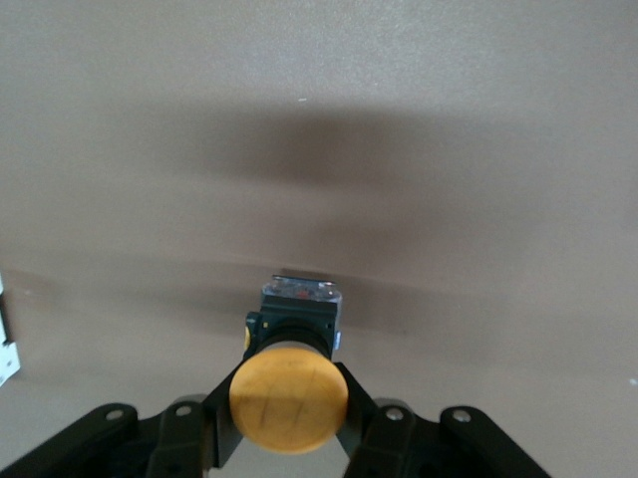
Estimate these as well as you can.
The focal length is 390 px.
Operator: Can you tell how far the yellow button at <289, 392> is from the camera? Roughly is fine.
Robot: Around 121 mm.
Operator: Width of the yellow button at <289, 392> greater than 70 mm? Yes or no?
Robot: No.
